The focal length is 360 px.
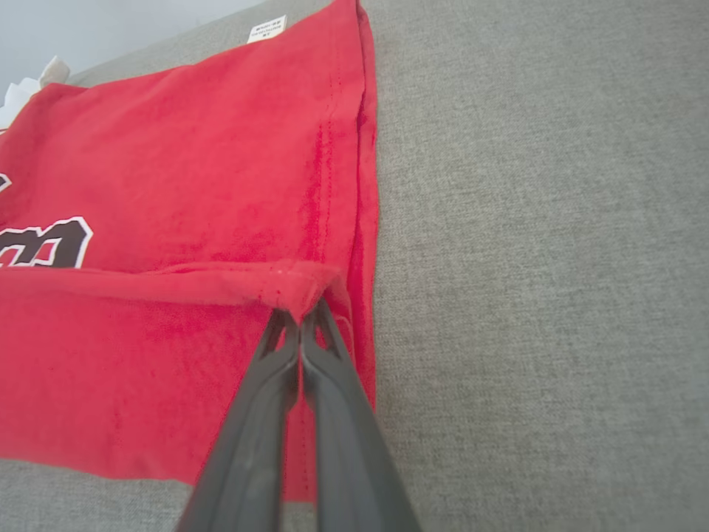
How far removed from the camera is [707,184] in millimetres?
138

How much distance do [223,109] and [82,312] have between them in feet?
0.433

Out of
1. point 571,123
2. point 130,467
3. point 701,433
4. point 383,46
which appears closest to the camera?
point 701,433

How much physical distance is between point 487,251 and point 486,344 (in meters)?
0.035

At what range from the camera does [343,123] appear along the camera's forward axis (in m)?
0.172

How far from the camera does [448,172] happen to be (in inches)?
6.21

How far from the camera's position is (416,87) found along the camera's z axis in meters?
0.187

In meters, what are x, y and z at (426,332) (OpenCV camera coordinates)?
(0.025, 0.023, 0.128)

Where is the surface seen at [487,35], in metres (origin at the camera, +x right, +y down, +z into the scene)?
(0.068, -0.119, 0.199)

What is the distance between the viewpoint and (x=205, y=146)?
0.633 ft

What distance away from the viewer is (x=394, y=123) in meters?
0.177

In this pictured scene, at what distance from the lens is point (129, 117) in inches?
8.35

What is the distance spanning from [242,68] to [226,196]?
9.3cm

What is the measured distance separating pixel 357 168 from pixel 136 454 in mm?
148

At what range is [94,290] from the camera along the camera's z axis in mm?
136

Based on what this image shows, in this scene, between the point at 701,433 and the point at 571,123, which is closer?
the point at 701,433

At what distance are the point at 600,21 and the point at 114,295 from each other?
258mm

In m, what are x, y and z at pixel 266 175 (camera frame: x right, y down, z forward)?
(-0.042, -0.044, 0.173)

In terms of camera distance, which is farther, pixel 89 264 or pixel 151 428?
pixel 89 264

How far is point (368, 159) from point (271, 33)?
151mm

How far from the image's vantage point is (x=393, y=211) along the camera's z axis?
153 mm

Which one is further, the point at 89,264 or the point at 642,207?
the point at 89,264

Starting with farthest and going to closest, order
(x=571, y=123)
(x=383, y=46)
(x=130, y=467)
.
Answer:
(x=383, y=46)
(x=571, y=123)
(x=130, y=467)
